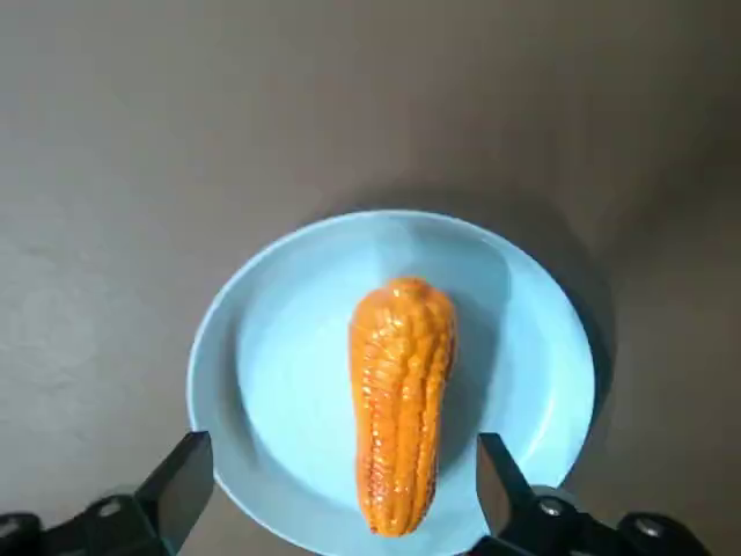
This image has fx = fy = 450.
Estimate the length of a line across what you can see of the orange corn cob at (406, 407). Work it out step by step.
Physical size ~ 3.4 cm
Endpoints: (354, 407), (440, 407)
Apparent size = 440 - 354 = 86 px
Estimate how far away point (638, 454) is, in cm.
23.2
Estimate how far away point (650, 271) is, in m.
0.200
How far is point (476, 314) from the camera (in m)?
0.202
